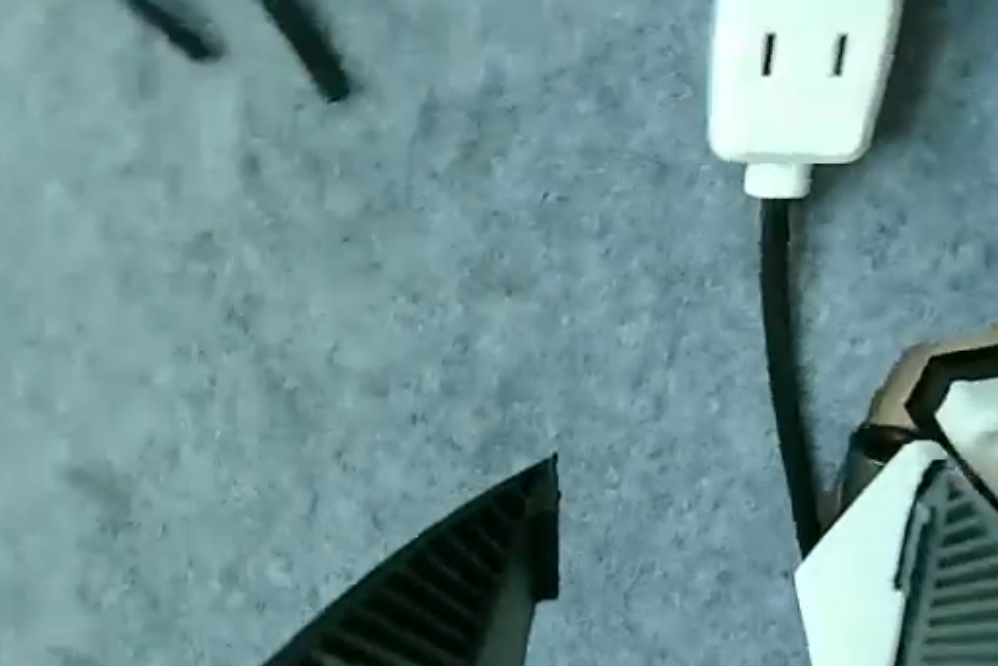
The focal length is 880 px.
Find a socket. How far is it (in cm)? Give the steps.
Position in the image: (812, 37)
Edge pixels: (711, 31), (892, 55)
Size in the image = √((892 − 711)² + (55 − 31)²) = 183 px
Real size ≈ 2.9 cm
Depth = focal length × real size ÷ size in the image = 880 × 2.9 ÷ 183 = 13.9 cm
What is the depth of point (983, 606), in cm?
9.8
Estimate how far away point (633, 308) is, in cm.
18.4
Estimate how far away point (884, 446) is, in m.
0.187
